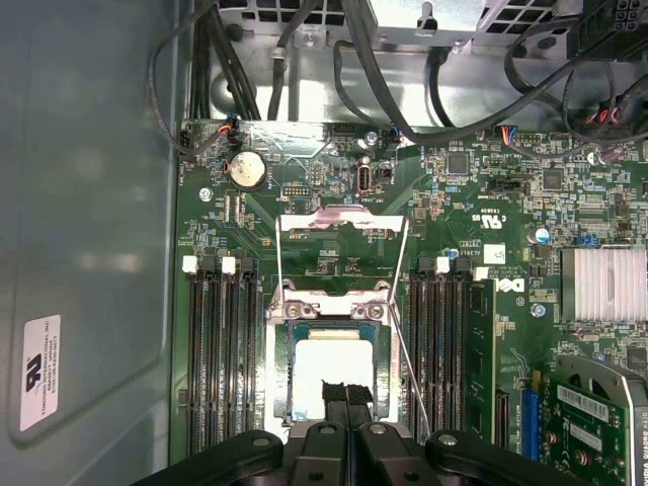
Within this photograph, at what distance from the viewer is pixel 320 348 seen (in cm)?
22.3

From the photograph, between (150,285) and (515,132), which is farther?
(515,132)

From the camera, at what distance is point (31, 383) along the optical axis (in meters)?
0.11

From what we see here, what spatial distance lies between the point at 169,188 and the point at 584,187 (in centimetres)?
24.6

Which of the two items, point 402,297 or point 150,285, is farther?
point 402,297

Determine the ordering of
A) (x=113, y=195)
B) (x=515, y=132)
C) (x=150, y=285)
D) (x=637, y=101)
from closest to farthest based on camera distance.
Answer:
1. (x=113, y=195)
2. (x=150, y=285)
3. (x=515, y=132)
4. (x=637, y=101)

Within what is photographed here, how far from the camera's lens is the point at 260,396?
0.23 m

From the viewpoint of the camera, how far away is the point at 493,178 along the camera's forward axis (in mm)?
240

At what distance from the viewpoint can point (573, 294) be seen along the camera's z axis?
23.0 centimetres

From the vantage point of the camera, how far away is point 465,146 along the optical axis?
241mm

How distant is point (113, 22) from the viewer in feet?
0.50

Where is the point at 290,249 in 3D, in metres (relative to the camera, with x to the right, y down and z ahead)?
(-0.019, 0.000, 0.233)

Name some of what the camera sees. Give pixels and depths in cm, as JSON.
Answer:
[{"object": "open socket", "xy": [280, 309], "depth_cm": 22.9}]

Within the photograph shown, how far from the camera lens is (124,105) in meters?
0.16

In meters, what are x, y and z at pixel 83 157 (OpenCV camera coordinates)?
(-0.080, -0.031, 0.133)

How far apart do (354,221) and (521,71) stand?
15.1cm

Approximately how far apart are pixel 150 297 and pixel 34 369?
0.09 meters

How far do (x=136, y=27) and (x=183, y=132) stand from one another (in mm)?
59
